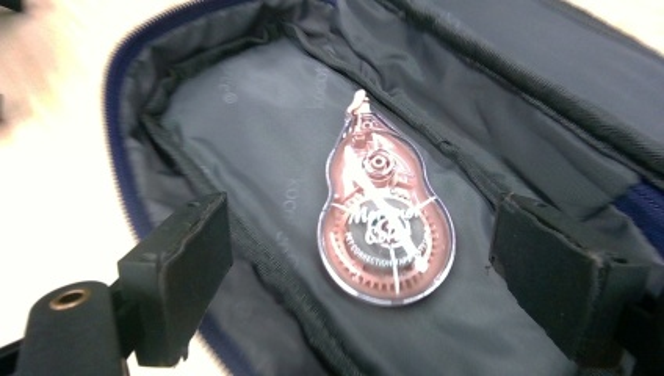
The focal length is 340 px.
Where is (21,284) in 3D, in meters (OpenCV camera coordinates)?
(-0.139, 0.043, 0.152)

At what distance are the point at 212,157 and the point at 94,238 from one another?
6.8cm

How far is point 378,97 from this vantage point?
16.9 centimetres

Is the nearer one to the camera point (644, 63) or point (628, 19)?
point (644, 63)

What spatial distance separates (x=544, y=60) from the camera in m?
0.130

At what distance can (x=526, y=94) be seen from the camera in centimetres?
12.5

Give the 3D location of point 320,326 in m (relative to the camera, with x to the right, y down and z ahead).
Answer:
(-0.004, 0.049, 0.120)

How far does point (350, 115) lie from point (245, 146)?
0.173 feet

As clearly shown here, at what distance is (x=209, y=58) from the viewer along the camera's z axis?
17.8 centimetres

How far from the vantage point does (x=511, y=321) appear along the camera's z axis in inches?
4.84

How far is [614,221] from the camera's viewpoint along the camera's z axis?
0.387 ft

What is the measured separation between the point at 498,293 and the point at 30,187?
0.741 feet

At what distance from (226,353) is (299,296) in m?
0.043

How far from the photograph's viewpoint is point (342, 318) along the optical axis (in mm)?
124

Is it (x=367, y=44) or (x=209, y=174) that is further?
(x=367, y=44)

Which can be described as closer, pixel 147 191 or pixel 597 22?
pixel 147 191

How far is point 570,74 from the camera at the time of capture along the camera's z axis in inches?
4.95
